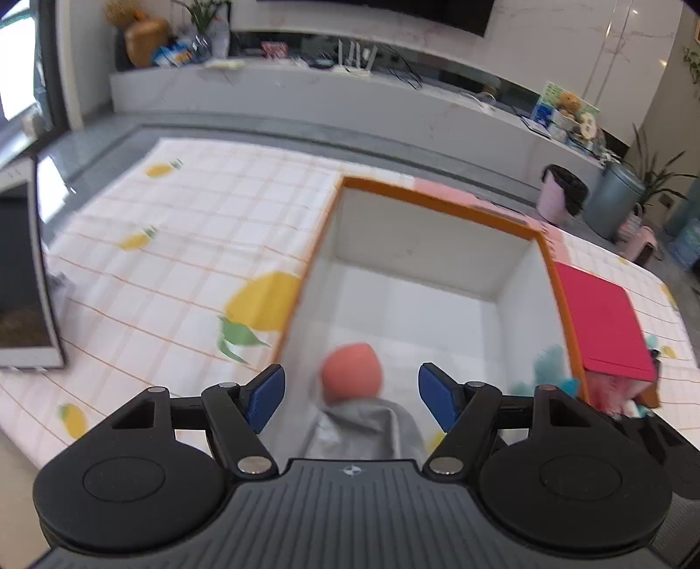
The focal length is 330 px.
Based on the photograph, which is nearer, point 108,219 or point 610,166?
point 108,219

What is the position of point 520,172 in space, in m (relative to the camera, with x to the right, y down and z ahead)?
(0.900, -0.636, 1.494)

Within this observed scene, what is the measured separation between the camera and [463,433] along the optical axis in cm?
7.1

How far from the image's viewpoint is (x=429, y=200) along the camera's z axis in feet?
0.963

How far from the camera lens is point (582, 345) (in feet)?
0.667

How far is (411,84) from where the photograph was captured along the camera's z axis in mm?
1389

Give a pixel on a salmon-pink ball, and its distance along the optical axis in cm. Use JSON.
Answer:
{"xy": [352, 372], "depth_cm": 24.3}

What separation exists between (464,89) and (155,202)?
67.81 inches

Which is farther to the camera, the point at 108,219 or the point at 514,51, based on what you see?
the point at 514,51

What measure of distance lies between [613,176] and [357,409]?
1805 millimetres

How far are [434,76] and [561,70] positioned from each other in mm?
743

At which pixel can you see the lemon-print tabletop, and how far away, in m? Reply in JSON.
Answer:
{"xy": [174, 244], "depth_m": 0.350}

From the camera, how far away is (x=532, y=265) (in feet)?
0.972

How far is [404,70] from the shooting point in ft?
4.709

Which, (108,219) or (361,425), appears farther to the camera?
(108,219)

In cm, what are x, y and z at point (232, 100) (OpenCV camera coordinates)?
(-64.9, -104.7, 148.2)

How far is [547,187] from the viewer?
1.264 metres

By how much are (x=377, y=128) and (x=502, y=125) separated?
2.079 ft

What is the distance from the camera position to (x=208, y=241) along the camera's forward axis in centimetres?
36.2
